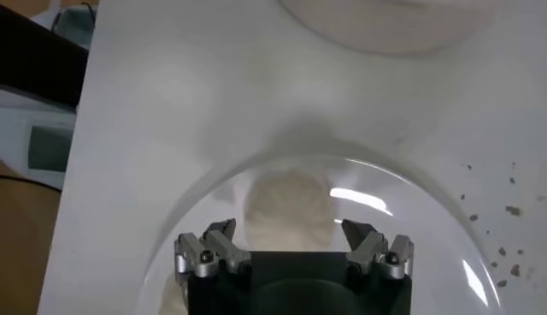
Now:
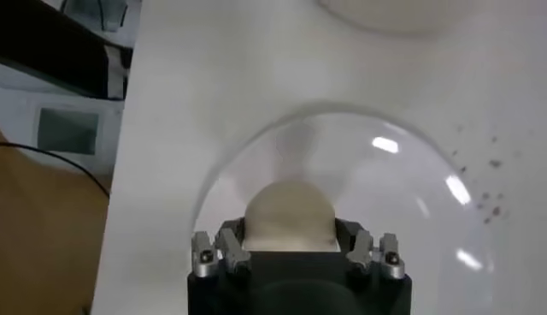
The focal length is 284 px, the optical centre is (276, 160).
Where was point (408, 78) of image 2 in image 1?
[404, 107]
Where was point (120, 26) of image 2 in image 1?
hidden
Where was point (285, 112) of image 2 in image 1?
[256, 150]
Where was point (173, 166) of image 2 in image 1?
[123, 216]
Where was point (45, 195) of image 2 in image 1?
[42, 212]
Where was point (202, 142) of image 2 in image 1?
[158, 187]
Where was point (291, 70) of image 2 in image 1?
[265, 100]
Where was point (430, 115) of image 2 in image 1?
[432, 152]
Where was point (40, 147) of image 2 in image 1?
[31, 166]
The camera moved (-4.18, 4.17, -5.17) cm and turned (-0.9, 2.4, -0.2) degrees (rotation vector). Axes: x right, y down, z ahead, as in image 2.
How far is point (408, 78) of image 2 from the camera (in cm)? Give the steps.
Match in image 1: (404, 107)
Lens distortion: small
With the camera's turn undone = (404, 107) rotated by (0.9, -2.4, 0.2) degrees = (390, 104)
Disparity in y = 104 - 78 = 26 px
Pixels from centre = 104 - 160 = -56 px
Depth = (focal length * move down - pixels from centre * move ahead) / disparity = (284 * 4.17 - (-56) * (-5.17)) / 26 = (1184.28 - 289.52) / 26 = 894.76 / 26 = 34.4 cm
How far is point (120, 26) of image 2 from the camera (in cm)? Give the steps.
Match in image 1: hidden, so can't triangulate
Depth by eye: about 89.9 cm
